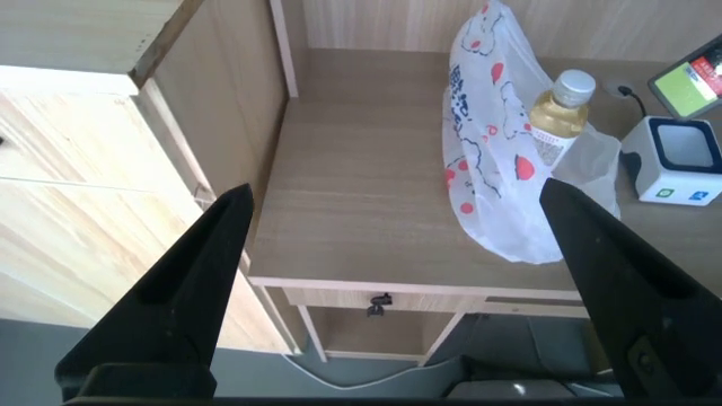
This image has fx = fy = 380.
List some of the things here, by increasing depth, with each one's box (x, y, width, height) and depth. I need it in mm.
1. wooden cabinet: [0, 0, 306, 353], 317 mm
2. yellow liquid bottle: [529, 70, 67, 99], 427 mm
3. white plastic bag: [442, 0, 178, 264], 460 mm
4. wooden cabinet: [249, 0, 473, 363], 506 mm

